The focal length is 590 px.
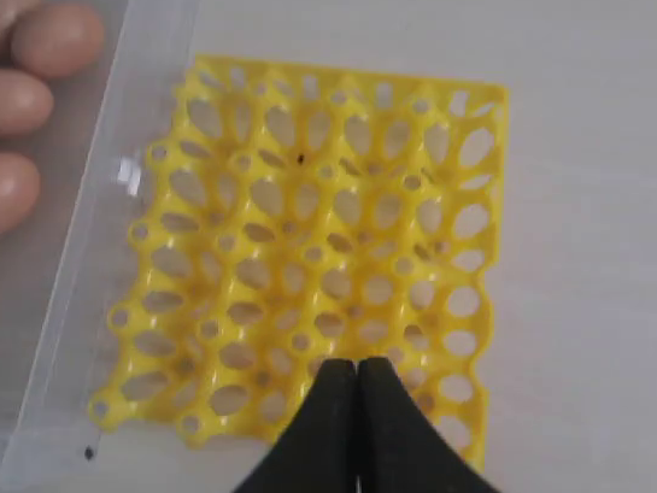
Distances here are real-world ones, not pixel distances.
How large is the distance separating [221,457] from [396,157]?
0.663 feet

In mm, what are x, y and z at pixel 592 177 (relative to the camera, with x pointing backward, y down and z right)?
(-367, -43, 165)

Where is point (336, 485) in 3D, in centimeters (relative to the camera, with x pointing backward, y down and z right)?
(-7.5, 3.0, 0.1)

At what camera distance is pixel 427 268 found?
31.9 centimetres

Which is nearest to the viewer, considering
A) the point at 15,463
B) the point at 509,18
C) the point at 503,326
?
the point at 15,463

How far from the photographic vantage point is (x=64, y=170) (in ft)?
1.289

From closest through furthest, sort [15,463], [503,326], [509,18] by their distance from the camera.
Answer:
[15,463] → [503,326] → [509,18]

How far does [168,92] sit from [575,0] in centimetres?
28.3

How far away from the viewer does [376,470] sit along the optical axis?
8.2 centimetres

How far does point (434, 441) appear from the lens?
85 mm

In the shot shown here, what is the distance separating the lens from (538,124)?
379 mm

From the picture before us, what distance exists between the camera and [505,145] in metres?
0.377

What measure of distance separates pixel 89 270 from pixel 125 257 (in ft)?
0.075

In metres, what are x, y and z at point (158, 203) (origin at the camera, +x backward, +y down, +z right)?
(-0.344, -0.025, -0.097)

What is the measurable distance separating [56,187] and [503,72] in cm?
30.1

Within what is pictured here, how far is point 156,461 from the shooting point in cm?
34.7

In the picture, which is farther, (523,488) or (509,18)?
(509,18)

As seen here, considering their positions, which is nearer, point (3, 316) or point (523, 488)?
point (523, 488)

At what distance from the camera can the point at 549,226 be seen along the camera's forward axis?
1.187 feet

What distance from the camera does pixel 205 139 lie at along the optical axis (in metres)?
0.367

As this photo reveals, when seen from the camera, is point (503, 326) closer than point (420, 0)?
Yes

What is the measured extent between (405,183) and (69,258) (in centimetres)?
20.8
